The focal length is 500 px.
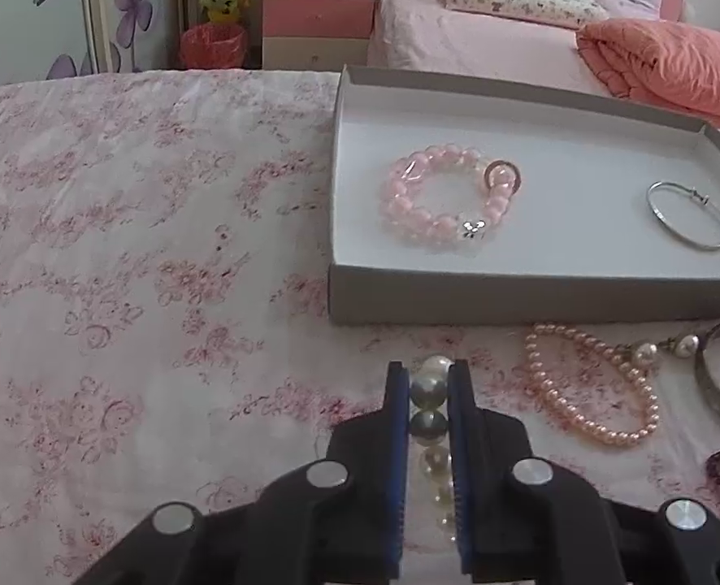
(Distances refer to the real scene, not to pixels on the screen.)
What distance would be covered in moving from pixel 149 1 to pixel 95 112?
1647mm

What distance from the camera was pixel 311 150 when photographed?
320mm

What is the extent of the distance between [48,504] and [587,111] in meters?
0.433

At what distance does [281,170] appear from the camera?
11.80 inches

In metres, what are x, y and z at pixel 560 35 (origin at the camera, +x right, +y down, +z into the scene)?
(0.701, -0.925, 1.518)

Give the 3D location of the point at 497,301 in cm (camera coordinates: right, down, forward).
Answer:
(5.9, 0.4, 21.1)

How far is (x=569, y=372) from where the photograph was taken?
21.0 centimetres

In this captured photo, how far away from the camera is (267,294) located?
0.232m

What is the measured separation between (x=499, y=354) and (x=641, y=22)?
1449 mm

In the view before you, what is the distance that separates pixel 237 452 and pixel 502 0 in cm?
182.5

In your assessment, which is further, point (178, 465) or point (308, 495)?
point (178, 465)

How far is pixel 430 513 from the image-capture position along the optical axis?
0.166 metres

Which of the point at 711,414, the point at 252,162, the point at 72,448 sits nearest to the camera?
the point at 72,448

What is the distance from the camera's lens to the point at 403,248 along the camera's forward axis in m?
0.256

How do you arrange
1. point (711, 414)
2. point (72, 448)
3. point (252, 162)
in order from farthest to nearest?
point (252, 162), point (711, 414), point (72, 448)

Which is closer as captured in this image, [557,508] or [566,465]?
[557,508]

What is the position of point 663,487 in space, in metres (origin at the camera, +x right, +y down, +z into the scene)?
(0.122, 0.084, 0.168)

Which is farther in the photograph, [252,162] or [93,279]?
[252,162]

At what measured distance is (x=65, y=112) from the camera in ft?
1.145

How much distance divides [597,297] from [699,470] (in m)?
0.095

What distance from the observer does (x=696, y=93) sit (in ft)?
3.203

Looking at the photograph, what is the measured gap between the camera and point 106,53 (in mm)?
1274
